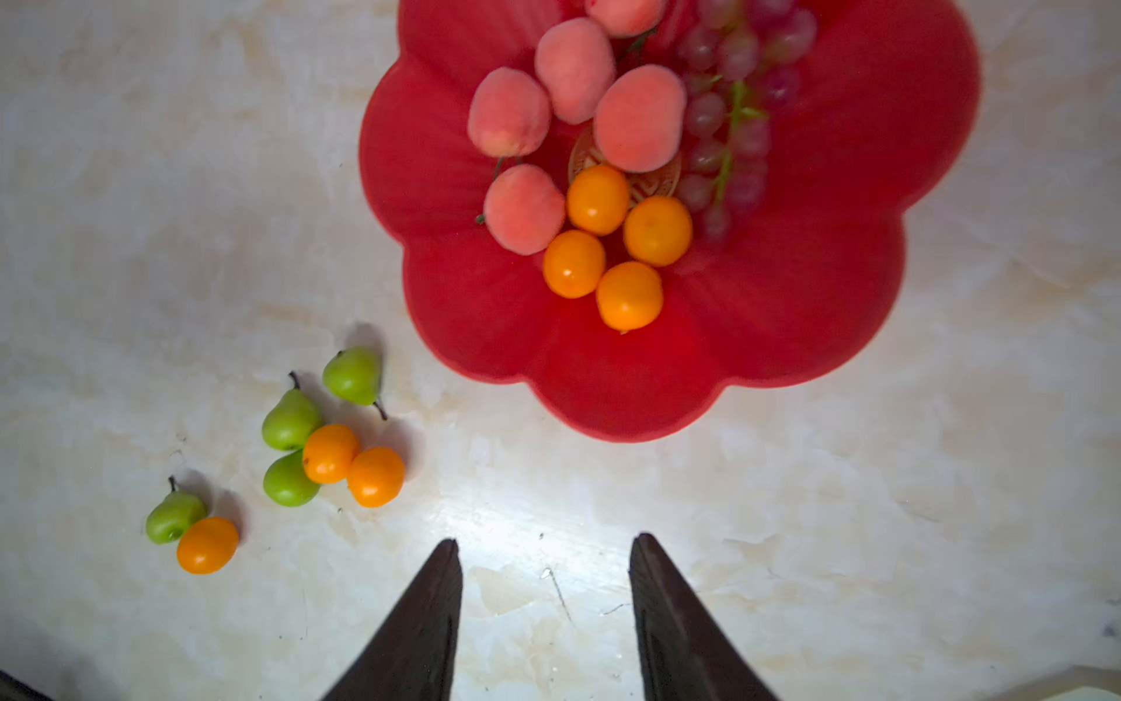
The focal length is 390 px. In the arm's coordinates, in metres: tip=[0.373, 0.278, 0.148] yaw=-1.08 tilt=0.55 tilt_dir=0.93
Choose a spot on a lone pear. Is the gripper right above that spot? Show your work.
Lone pear: pixel (173, 515)
Going straight down, the gripper lands at: (601, 434)
Error right in the image ~ -0.289 m
Error up in the image ~ -0.061 m
Image right, in the arm's axes = (cos(yaw), sin(yaw)) = (cos(-1.08), sin(-1.08)) = (0.471, -0.882)
Image up, in the arm's axes = (-sin(yaw), cos(yaw)) = (0.882, 0.471)
Move = error right * image right + error up * image up = -0.289 * (0.471, -0.882) + (-0.061) * (0.882, 0.471) = (-0.190, 0.226) m
New position = tip + move = (0.373, 0.278) + (-0.190, 0.226) = (0.183, 0.504) m
Distance to move = sqrt((-0.190)**2 + 0.226**2) = 0.295 m
Lined up (within 0.02 m)? 0.295 >= 0.02, so no
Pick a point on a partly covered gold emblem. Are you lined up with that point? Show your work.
Partly covered gold emblem: pixel (643, 182)
Going straight down, the gripper lands at: (601, 434)
Error right in the image ~ 0.025 m
Error up in the image ~ 0.129 m
Image right, in the arm's axes = (cos(yaw), sin(yaw)) = (cos(-1.08), sin(-1.08)) = (0.471, -0.882)
Image up, in the arm's axes = (-sin(yaw), cos(yaw)) = (0.882, 0.471)
Move = error right * image right + error up * image up = 0.025 * (0.471, -0.882) + 0.129 * (0.882, 0.471) = (0.126, 0.039) m
New position = tip + move = (0.373, 0.278) + (0.126, 0.039) = (0.499, 0.317) m
Distance to move = sqrt(0.126**2 + 0.039**2) = 0.132 m
Lined up (within 0.02 m)? 0.132 >= 0.02, so no
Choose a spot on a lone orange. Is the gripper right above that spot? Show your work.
Lone orange: pixel (208, 544)
Going straight down, the gripper lands at: (601, 434)
Error right in the image ~ -0.256 m
Error up in the image ~ -0.076 m
Image right, in the arm's axes = (cos(yaw), sin(yaw)) = (cos(-1.08), sin(-1.08)) = (0.471, -0.882)
Image up, in the arm's axes = (-sin(yaw), cos(yaw)) = (0.882, 0.471)
Move = error right * image right + error up * image up = -0.256 * (0.471, -0.882) + (-0.076) * (0.882, 0.471) = (-0.188, 0.190) m
New position = tip + move = (0.373, 0.278) + (-0.188, 0.190) = (0.185, 0.468) m
Distance to move = sqrt((-0.188)**2 + 0.190**2) = 0.267 m
Lined up (within 0.02 m)? 0.267 >= 0.02, so no
